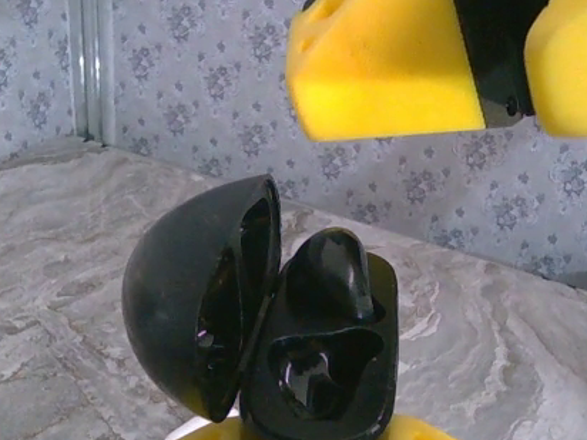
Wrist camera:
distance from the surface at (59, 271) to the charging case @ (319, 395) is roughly nineteen inches
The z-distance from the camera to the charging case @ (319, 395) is three inches.
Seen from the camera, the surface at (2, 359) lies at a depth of sixteen inches.
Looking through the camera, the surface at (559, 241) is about twenty-five inches away.
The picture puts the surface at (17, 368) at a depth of sixteen inches.
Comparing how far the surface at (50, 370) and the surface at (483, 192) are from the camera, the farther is the surface at (483, 192).
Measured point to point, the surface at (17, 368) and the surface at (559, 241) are twenty-two inches apart.
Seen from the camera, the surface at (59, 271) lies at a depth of twenty inches.
